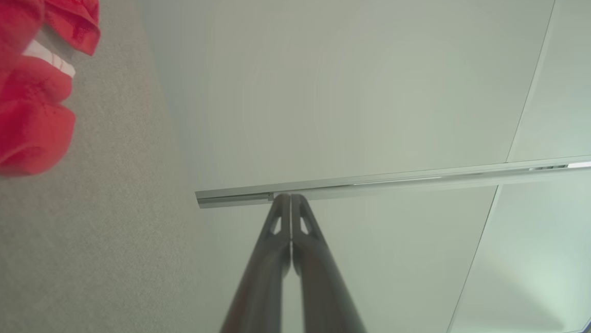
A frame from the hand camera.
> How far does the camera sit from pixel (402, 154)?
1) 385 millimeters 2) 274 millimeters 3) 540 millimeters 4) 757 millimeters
4
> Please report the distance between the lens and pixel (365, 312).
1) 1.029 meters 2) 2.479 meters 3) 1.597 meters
1
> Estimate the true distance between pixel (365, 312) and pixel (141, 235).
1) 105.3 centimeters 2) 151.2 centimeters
1
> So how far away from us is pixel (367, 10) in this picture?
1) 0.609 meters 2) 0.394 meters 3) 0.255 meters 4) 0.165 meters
1
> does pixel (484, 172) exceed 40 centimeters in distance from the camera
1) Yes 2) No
1
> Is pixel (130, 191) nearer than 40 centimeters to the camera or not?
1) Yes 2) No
1
